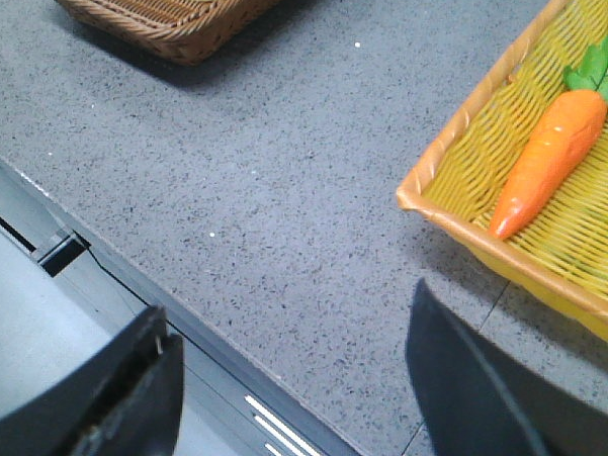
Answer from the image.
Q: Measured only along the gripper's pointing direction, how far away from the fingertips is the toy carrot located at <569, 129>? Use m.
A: 0.23 m
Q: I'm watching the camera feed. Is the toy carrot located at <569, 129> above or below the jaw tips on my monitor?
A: above
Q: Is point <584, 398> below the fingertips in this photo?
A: yes
